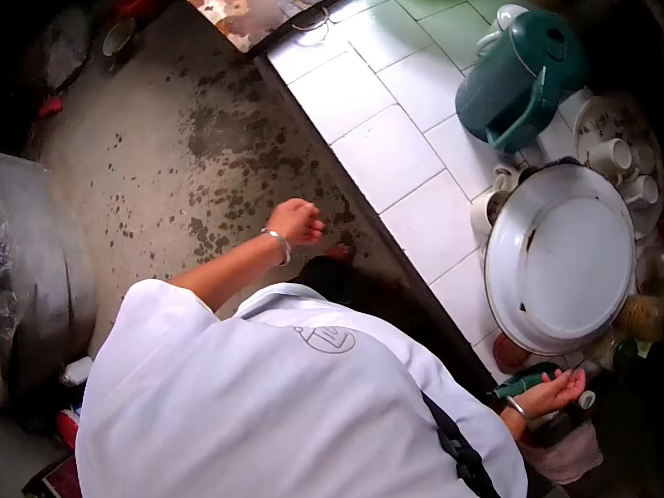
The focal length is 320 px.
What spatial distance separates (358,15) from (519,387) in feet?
2.666

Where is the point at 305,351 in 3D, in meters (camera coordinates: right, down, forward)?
(-0.018, 0.063, 0.190)

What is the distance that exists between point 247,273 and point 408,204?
11.63 inches

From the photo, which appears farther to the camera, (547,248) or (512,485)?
(547,248)

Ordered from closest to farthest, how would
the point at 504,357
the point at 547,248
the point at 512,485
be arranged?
the point at 512,485 < the point at 547,248 < the point at 504,357

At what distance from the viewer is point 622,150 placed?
16.14 inches

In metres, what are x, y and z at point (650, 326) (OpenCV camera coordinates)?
(0.599, 0.172, 0.367)

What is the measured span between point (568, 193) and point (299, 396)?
0.482m

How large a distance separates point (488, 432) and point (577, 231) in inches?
14.13

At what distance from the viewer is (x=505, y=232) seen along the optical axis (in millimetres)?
427

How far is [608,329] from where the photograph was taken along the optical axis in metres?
0.432

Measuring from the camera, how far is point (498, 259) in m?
0.435

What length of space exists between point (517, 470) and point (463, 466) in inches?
3.94

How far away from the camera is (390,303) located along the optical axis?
1283 millimetres

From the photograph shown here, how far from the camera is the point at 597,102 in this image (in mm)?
479

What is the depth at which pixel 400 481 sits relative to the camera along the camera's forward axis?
5.56 inches

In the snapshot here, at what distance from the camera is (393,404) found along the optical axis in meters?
0.188

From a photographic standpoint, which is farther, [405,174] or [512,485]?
[405,174]

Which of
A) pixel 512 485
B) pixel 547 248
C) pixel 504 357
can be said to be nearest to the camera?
pixel 512 485

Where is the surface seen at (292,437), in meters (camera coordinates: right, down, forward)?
(-0.025, 0.099, 0.147)

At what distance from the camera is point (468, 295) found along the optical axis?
52.7cm

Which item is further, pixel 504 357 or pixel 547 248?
pixel 504 357

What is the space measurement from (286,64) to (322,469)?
62.7cm
